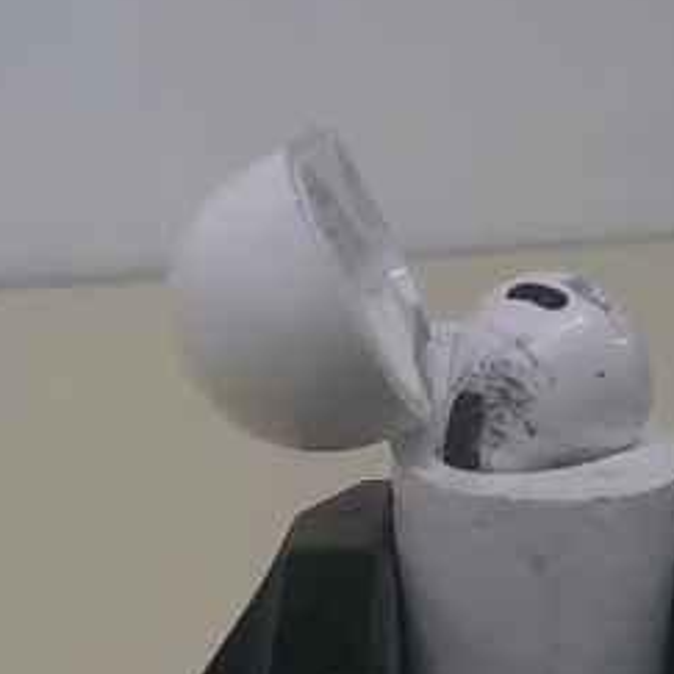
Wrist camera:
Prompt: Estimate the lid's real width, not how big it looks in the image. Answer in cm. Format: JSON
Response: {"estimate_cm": 1.8}

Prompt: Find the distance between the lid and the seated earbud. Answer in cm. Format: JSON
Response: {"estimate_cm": 1.9}

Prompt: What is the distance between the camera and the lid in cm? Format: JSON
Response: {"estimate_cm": 6.7}

